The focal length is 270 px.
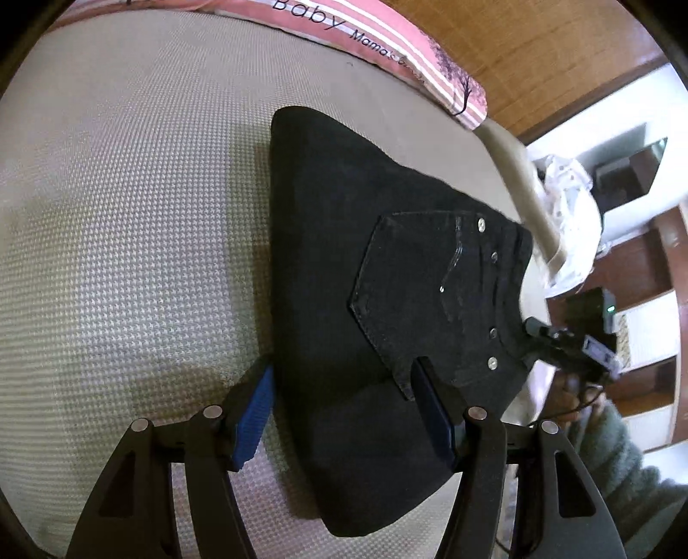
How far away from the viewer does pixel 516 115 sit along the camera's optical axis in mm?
532

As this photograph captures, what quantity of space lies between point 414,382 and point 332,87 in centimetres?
27.7

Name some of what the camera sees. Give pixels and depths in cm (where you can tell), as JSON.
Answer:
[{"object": "pink striped pillow", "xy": [377, 47]}, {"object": "beige woven mattress", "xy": [128, 257], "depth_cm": 8.9}, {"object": "green fuzzy sleeve", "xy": [623, 451]}, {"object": "wooden headboard", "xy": [559, 50]}]

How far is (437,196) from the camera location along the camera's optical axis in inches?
6.24

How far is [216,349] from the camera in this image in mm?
104

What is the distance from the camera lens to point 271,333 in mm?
122

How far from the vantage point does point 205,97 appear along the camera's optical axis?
0.130m

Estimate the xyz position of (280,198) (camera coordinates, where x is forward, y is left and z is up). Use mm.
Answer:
(116, 30, 43)

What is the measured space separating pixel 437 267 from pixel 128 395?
174 mm

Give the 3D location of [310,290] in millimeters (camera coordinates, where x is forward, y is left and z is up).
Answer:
(114, 15, 0)

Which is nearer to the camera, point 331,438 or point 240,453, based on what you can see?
point 240,453

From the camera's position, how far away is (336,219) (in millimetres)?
123

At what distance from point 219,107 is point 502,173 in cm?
73.1

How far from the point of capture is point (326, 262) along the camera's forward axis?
0.118 metres

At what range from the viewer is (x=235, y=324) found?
0.113 metres

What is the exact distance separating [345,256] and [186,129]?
127 mm

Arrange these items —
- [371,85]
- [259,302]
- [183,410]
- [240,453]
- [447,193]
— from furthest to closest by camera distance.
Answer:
[371,85] → [447,193] → [259,302] → [183,410] → [240,453]

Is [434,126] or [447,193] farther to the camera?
[434,126]
